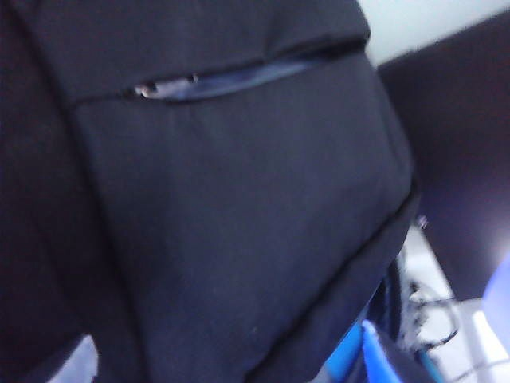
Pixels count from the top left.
1. I'm teleoperating. How do I nudge the gripper in its own frame to get to the blue-trimmed zipper slit at <224, 78>?
[A] left by 0.9cm, down by 4.5cm, forward by 10.2cm [B] left by 0.9cm, up by 4.5cm, forward by 10.2cm
[B]
2. Quick one: depth of the backpack at <224, 224>?
[A] 14.6cm [B] 31.2cm [C] 66.4cm
[A]
3. How far sideways must you move the gripper to be aligned with the backpack at <224, 224>?
Left by 0.6cm.
